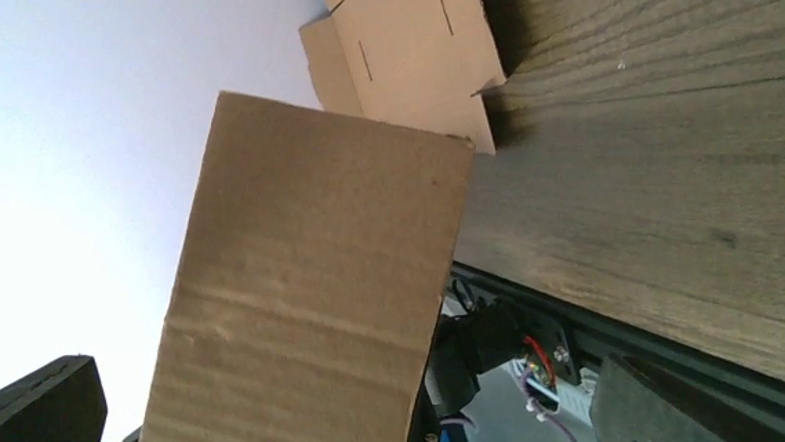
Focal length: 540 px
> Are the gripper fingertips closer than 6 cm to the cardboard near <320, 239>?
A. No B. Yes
B. Yes
